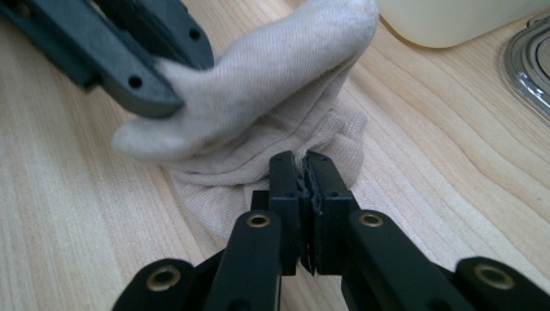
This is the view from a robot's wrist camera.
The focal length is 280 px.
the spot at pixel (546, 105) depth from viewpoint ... 134 millimetres
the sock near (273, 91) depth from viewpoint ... 80 millimetres
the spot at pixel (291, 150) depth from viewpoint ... 95 millimetres
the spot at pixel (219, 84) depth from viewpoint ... 74 millimetres
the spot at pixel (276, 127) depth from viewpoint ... 95 millimetres
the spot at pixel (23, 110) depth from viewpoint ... 128 millimetres
